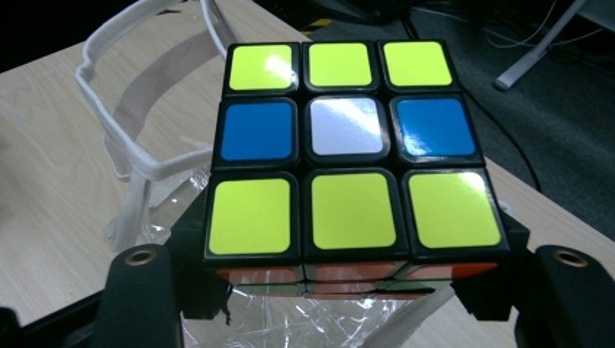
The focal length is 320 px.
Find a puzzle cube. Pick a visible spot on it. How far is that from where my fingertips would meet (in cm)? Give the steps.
Where the fingertips would meet: pixel (331, 192), depth ~ 11.2 cm
Puzzle cube: pixel (347, 148), depth ~ 7.4 cm
Ahead = object depth - fingertip depth = 7.4 - 11.2 = -3.8 cm
Right of the fingertips ~ 0.1 cm
Down from the fingertips ~ -1.2 cm
Distance = sqrt(ahead**2 + right**2 + down**2) = sqrt((-3.8)**2 + 0.1**2 + (-1.2)**2) = 4.0 cm
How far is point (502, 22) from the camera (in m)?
1.77
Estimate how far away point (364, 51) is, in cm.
8.7
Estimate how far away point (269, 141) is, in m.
0.07
